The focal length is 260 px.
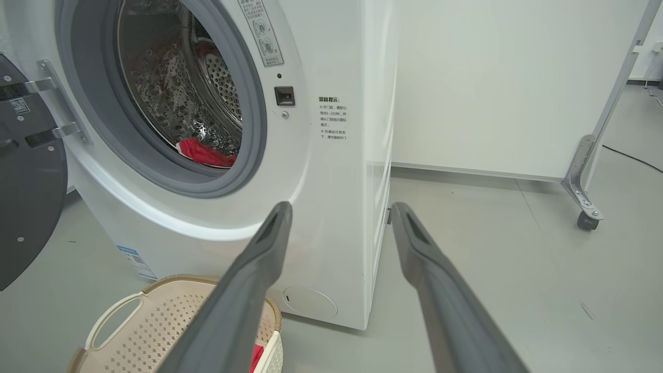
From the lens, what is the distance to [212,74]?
687 mm

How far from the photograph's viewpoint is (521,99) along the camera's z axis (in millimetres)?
685

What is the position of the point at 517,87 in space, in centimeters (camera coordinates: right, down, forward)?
(49.8, -30.9, 67.2)

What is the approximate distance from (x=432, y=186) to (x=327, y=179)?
732mm

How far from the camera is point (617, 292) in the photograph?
0.538m

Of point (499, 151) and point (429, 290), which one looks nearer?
point (429, 290)

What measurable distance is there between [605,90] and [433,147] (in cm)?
43.6

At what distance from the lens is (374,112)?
12.06 inches

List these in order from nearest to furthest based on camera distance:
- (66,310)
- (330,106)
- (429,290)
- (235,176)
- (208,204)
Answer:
1. (429,290)
2. (330,106)
3. (235,176)
4. (208,204)
5. (66,310)

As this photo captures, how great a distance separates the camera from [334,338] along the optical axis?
51.1cm

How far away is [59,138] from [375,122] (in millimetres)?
484

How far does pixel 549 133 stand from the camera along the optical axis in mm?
716

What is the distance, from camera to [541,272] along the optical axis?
0.604m

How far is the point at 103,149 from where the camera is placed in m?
0.420

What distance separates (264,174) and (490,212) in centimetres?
74.6

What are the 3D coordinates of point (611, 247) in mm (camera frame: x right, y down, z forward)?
(741, 119, 642)

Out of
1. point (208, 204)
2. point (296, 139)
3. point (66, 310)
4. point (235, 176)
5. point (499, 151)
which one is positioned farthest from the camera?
point (499, 151)

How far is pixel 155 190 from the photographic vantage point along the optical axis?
441 millimetres

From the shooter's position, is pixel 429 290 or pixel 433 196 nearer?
pixel 429 290

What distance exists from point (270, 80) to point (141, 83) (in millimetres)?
364

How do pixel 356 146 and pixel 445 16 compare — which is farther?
pixel 445 16

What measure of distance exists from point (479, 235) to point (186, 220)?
28.89 inches

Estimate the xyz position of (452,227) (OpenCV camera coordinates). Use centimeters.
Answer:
(35.8, 7.3, 75.6)
